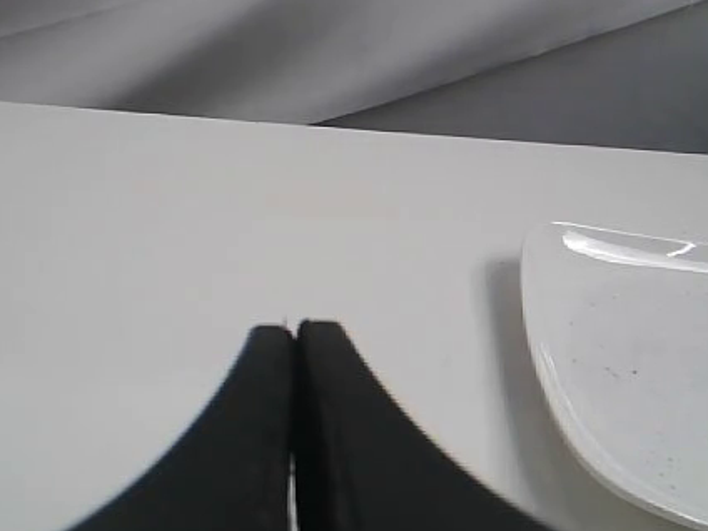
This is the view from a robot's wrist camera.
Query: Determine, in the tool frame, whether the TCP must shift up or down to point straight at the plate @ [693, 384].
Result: Move the gripper down.
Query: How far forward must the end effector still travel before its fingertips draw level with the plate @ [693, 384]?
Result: Around 0.241 metres forward.
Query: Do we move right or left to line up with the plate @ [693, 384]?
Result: Right, as far as I can tell.
